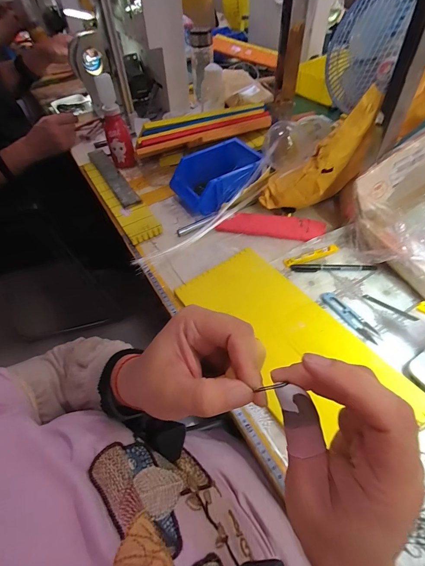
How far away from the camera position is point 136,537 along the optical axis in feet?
0.593

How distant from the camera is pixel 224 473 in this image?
33.7cm

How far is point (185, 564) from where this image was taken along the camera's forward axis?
0.206 m

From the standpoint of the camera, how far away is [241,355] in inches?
6.75

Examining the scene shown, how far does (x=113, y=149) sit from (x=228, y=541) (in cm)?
79.5

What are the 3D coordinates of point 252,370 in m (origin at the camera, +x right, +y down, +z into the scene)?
(0.022, 0.050, 0.170)

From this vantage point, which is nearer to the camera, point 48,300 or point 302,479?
point 302,479

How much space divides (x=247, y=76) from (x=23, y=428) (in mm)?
1231

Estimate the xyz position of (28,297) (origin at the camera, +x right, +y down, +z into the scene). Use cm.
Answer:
(-80.2, 6.3, 130.3)

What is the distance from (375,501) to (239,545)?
168mm

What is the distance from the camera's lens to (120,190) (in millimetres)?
680

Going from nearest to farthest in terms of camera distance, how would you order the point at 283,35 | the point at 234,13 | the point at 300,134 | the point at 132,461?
the point at 132,461 < the point at 283,35 < the point at 300,134 < the point at 234,13

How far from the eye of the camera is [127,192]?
67.6 cm

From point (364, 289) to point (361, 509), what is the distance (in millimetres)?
398

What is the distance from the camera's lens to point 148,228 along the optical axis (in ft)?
1.951

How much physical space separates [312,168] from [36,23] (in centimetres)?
179.9

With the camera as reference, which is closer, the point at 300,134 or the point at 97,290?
the point at 300,134

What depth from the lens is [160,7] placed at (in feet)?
2.686

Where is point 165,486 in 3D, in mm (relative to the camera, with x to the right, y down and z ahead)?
(-37, 162, 237)

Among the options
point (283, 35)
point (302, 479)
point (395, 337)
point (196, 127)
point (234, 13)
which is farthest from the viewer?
point (234, 13)

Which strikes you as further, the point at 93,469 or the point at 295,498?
the point at 93,469

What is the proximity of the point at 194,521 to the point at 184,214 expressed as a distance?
526mm

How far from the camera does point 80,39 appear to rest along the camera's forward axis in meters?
0.905
